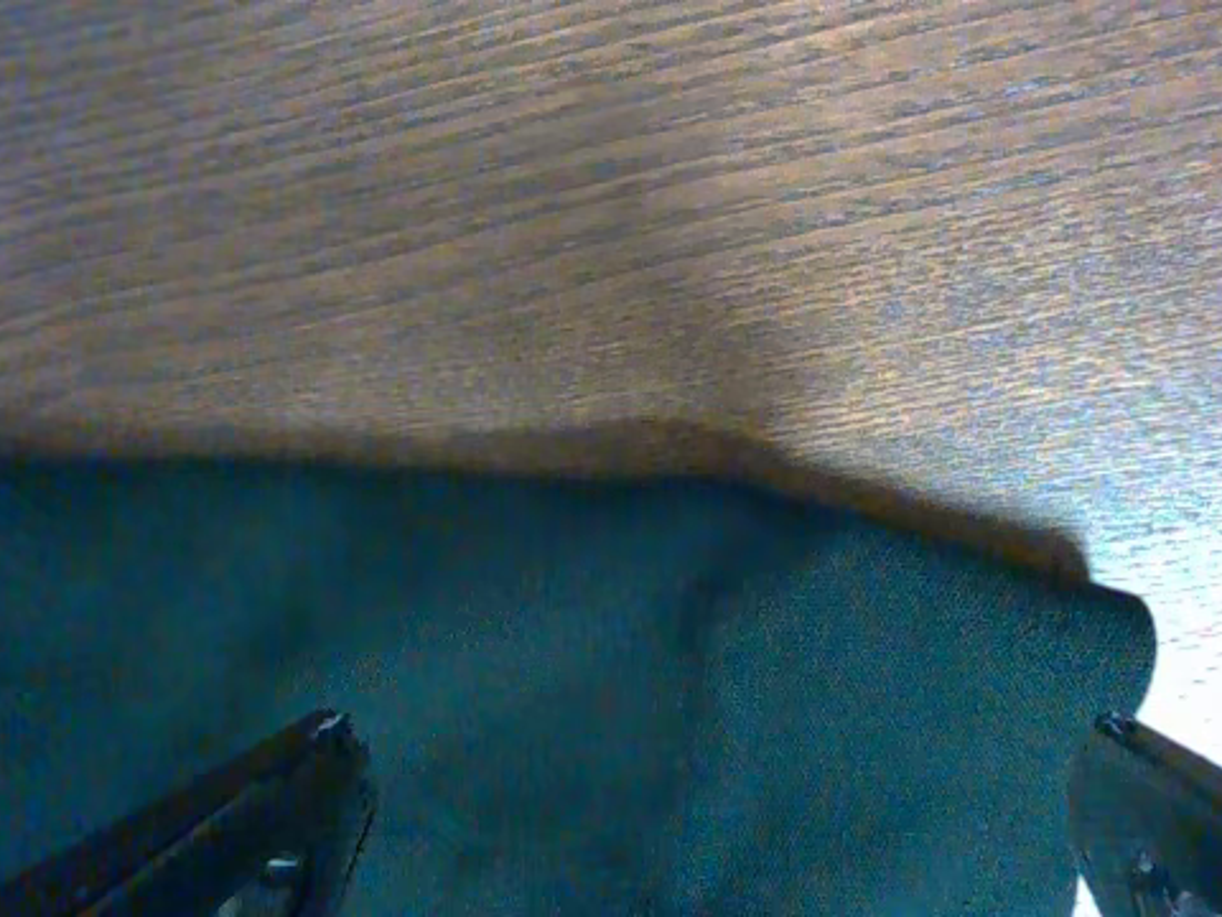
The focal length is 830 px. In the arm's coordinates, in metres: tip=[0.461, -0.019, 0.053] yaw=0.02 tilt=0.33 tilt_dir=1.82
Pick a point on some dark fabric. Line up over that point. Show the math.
Dark fabric: at (719, 704)
Spot straight below the gripper: (740, 615)
Error right in the picture ≈ -0.004 m
Error up in the picture ≈ -0.018 m
Picture right, in the arm's axes = (cos(yaw), sin(yaw)) = (cos(0.02), sin(0.02)) = (1.000, 0.020)
Picture up, in the arm's axes = (-sin(yaw), cos(yaw)) = (-0.020, 1.000)
Move = error right × picture right + error up × picture up = -0.004 × (1.000, 0.020) + (-0.018) × (-0.020, 1.000) = (-0.004, -0.018) m
New position = tip + move = (0.461, -0.019) + (-0.004, -0.018) = (0.457, -0.037) m
Length of the move = √((-0.004)² + (-0.018)²) = 0.018 m
Lined up before the move (within 0.02 m)? 0.018 < 0.02, so yes
